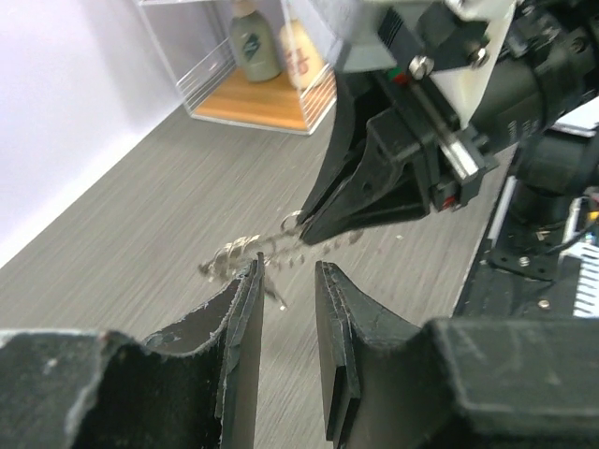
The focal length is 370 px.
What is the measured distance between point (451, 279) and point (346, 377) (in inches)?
16.29

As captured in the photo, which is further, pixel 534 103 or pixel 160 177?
pixel 160 177

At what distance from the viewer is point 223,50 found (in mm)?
887

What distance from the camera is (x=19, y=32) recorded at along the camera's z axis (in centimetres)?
58.9

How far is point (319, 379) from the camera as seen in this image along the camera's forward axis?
408 mm

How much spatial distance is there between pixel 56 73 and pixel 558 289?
83.6 centimetres

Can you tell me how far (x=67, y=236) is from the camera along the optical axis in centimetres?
65.1

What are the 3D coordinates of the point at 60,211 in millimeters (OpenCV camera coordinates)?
(-465, -29, 706)

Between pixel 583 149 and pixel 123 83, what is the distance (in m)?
0.788

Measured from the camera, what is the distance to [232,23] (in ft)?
2.433

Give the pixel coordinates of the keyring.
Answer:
(248,251)

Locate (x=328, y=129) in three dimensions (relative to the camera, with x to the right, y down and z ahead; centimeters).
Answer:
(5.3, -18.0, 68.3)

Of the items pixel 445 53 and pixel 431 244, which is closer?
pixel 445 53

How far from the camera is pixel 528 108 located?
151 mm

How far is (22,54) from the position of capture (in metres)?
0.600

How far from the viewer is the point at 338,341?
3.43 inches

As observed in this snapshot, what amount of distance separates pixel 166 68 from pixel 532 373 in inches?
34.83

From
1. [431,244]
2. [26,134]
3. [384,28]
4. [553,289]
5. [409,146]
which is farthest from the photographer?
[26,134]
